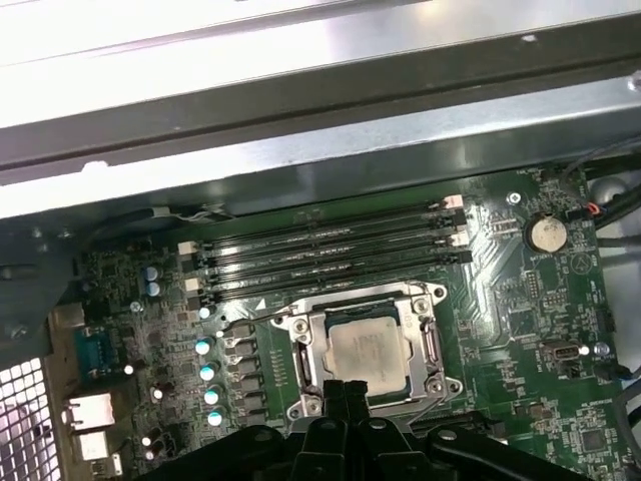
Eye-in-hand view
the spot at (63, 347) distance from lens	213 mm.
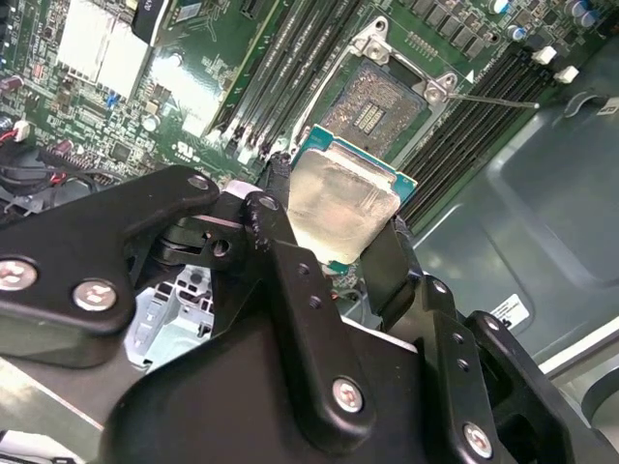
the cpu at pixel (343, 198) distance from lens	142 mm.
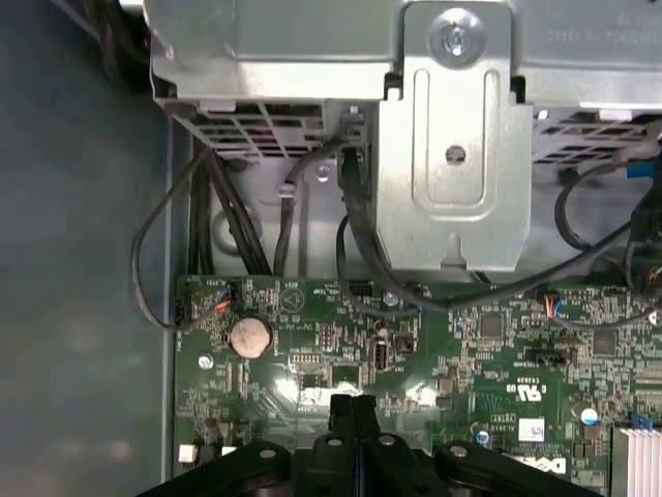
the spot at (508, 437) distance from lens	209 mm.
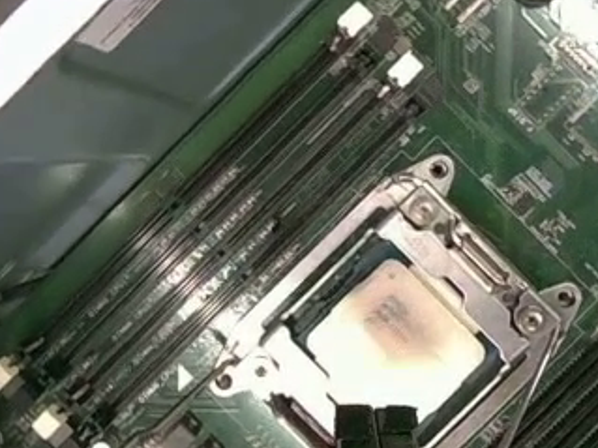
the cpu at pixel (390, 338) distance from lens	226 mm.
